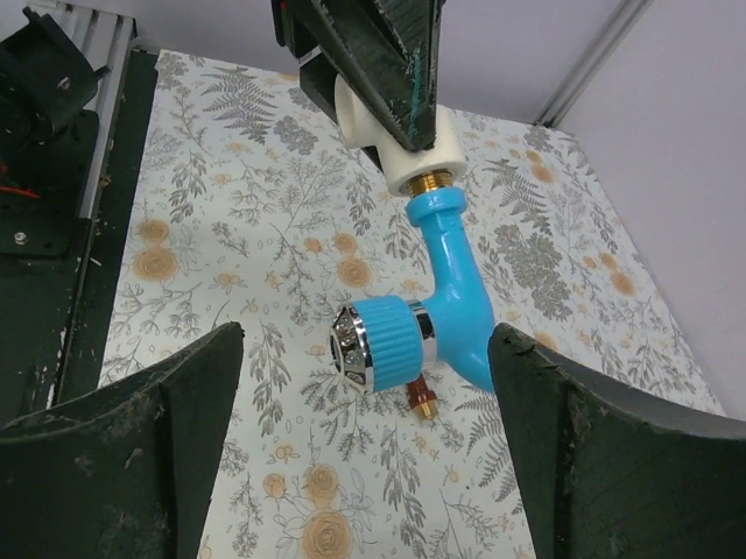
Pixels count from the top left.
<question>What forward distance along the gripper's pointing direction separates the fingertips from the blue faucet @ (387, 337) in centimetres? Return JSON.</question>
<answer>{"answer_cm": 1.2}</answer>
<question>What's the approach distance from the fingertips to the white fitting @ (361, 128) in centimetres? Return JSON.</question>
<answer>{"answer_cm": 10.3}</answer>
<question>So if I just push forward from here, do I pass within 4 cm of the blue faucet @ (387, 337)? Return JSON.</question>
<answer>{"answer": true}</answer>
